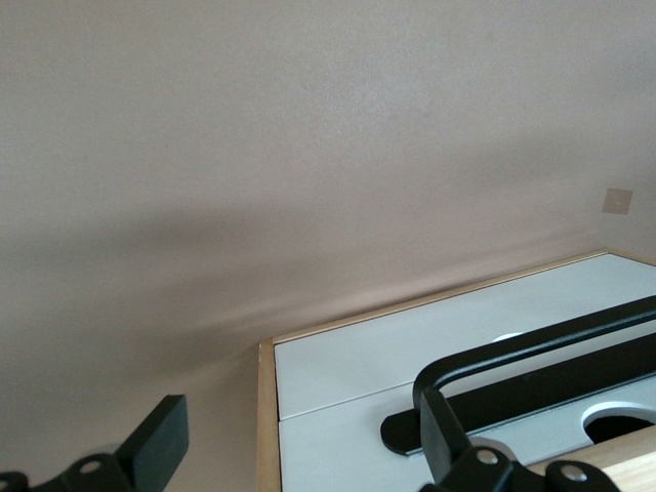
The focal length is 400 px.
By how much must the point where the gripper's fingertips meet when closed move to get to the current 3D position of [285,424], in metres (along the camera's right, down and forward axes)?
(-0.017, 0.043, 0.076)

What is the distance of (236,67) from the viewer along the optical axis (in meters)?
0.284

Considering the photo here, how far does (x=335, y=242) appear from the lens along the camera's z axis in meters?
0.331

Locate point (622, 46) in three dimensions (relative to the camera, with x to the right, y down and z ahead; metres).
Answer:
(0.247, -0.173, 0.334)

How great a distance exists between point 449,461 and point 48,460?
0.367m

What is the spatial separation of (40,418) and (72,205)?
0.180 metres

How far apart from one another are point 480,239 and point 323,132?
16.8 centimetres

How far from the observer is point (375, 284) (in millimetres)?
347

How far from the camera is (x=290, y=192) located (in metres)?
0.314

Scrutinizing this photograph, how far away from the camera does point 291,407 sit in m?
0.256

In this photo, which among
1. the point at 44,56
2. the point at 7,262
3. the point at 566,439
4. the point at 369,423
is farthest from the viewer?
the point at 7,262

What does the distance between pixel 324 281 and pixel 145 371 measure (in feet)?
0.548

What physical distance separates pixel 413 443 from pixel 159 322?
0.220m

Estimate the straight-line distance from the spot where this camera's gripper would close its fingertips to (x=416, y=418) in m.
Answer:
0.082

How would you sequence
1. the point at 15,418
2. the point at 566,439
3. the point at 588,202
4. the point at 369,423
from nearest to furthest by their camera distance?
1. the point at 566,439
2. the point at 369,423
3. the point at 15,418
4. the point at 588,202

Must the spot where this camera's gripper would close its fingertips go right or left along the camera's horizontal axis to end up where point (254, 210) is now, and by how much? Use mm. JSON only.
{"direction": "left", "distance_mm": 50}

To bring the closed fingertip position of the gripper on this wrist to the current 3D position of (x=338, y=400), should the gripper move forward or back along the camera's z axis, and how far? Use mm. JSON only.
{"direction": "forward", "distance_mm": 90}

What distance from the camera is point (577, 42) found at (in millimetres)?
326

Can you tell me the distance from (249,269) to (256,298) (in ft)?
0.087

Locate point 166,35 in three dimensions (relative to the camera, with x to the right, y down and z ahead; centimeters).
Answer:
(-11.3, -14.8, 27.1)

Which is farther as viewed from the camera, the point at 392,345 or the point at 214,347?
the point at 214,347

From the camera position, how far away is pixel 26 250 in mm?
289

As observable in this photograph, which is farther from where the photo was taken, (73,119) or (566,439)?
(73,119)

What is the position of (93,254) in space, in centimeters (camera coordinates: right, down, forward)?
(-18.0, 0.3, 29.8)

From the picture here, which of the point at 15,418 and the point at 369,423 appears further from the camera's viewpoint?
the point at 15,418

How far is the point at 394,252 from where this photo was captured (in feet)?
1.124

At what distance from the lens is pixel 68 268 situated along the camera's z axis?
0.297 meters
